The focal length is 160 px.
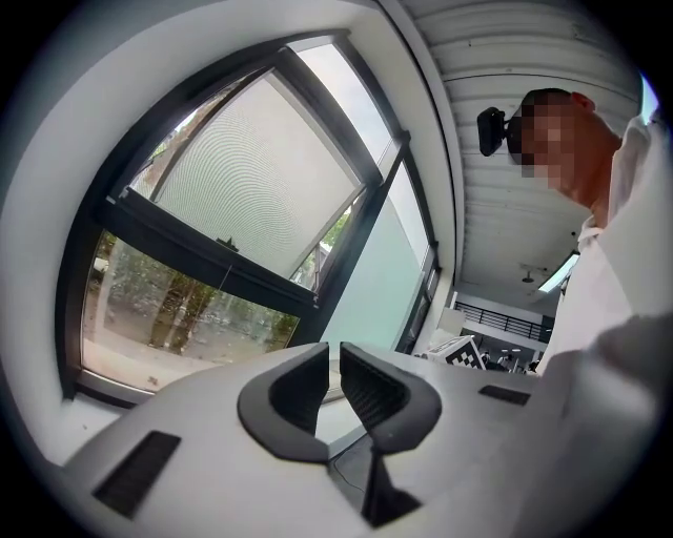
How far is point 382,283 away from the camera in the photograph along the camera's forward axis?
52.59 inches

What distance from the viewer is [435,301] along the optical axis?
8.788 ft

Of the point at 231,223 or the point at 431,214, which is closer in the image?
the point at 231,223

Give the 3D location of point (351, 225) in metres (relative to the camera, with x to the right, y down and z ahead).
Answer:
(0.094, -0.225, 0.825)

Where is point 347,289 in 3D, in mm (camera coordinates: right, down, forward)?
(87, 144, 1022)

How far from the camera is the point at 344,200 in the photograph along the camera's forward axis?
3.073 ft

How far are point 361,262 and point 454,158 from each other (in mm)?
1339

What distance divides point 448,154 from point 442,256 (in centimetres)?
188.3

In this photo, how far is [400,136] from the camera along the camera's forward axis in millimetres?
1047

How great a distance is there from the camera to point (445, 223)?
1788 millimetres

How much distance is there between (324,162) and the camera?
2.498 feet

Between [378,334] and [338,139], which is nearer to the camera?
[338,139]

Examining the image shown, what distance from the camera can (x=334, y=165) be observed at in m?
0.798

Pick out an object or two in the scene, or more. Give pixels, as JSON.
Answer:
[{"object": "strip light", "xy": [557, 275]}, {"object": "ceiling", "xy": [504, 54]}, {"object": "dark railing", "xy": [493, 314]}]

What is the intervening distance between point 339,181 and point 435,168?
108.6 centimetres

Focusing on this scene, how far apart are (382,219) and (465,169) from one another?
3.925 feet

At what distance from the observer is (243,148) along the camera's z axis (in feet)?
1.763

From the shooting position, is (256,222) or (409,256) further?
(409,256)
